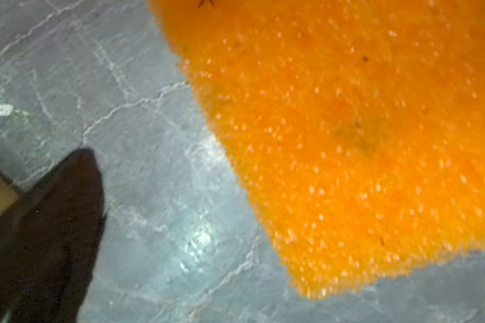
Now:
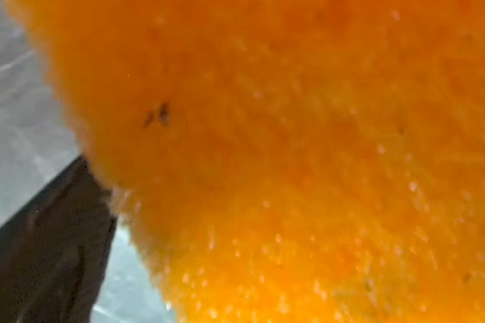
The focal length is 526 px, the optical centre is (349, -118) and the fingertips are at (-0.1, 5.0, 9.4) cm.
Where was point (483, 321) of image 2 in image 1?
[441, 147]
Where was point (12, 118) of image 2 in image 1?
[93, 33]
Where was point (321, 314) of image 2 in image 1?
[326, 148]
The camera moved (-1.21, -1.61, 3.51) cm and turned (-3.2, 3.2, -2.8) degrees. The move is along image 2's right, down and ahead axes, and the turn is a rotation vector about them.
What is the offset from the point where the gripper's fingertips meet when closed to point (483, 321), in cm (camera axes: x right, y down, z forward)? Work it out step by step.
In image 1: (441, 147)
Lens distortion: small
With the camera's turn undone = (441, 147) rotated by (3.2, -3.2, 2.8) degrees = (397, 113)
Parallax in y = 113 - 321 = -208 px
Pixels from centre = 113 - (-118) = 231 px
Depth = (focal length * move down - pixels from centre * move ahead) / parallax = (526 * (-1.61) - 231 * 3.51) / (-208) = (-846.86 - 810.81) / (-208) = -1657.67 / (-208) = 8.0 cm
Right of the camera ≈ 2.0 cm
Down from the camera ≈ 6.3 cm
From the fingertips = (right, down, depth) - fingertips = (2.0, 6.3, 8.0) - (-0.1, 5.0, 9.4) = (2.1, 1.3, -1.4) cm
Would closing now pinch that exact spot? maybe
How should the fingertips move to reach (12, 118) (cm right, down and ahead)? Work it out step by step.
In image 1: (93, 33)
Lens distortion: small
With the camera's turn undone = (93, 33) rotated by (3.2, -3.2, 2.8) degrees = (53, -8)
Parallax in y = -8 - 118 = -126 px
Pixels from centre = -8 - (-118) = 110 px
Depth = (focal length * move down - pixels from centre * move ahead) / parallax = (526 * (-1.61) - 110 * 3.51) / (-126) = (-846.86 - 386.1) / (-126) = -1232.96 / (-126) = 9.8 cm
Right of the camera ≈ -6.3 cm
Down from the camera ≈ 4.1 cm
From the fingertips = (right, down, depth) - fingertips = (-6.3, 4.1, 9.8) - (-0.1, 5.0, 9.4) = (-6.2, -0.9, 0.4) cm
Would closing now pinch that exact spot? no
